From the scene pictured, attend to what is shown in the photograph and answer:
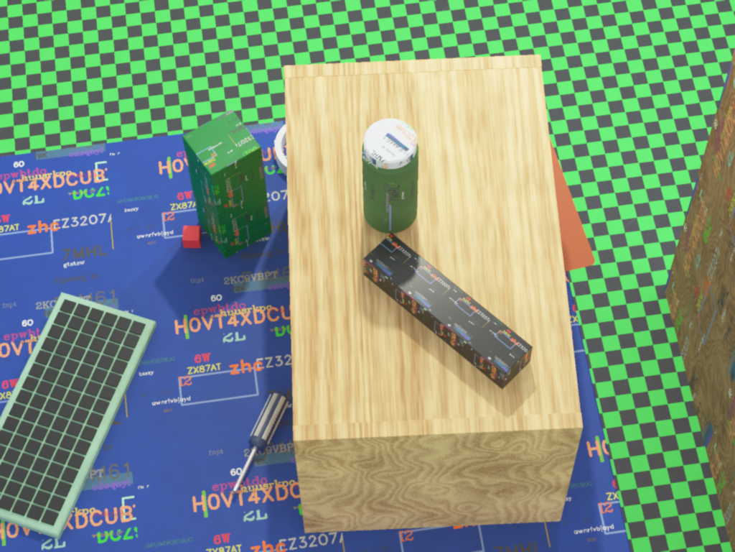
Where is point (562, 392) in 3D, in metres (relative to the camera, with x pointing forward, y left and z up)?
(1.816, -0.207, -0.124)

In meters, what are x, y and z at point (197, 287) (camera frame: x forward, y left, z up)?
(2.195, 0.218, -0.015)

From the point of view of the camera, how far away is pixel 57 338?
2144mm

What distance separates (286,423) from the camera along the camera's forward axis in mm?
2102

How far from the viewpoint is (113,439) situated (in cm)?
209.5

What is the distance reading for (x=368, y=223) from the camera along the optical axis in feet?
6.27

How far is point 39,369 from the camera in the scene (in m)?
2.12

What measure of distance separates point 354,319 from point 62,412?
17.45 inches

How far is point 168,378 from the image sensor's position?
2.13 meters

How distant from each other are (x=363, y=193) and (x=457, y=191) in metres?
0.12

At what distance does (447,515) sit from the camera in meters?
2.00

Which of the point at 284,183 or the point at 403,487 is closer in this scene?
the point at 403,487

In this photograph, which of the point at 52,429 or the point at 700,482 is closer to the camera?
the point at 52,429

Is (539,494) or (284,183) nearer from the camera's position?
(539,494)

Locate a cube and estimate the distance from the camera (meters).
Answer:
[192, 236], 2.206 meters

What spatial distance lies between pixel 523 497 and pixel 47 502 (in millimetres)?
565

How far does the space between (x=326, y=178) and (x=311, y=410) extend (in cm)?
28.8

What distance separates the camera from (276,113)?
10.279ft

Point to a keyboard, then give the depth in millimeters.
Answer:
(65, 410), 2096 millimeters
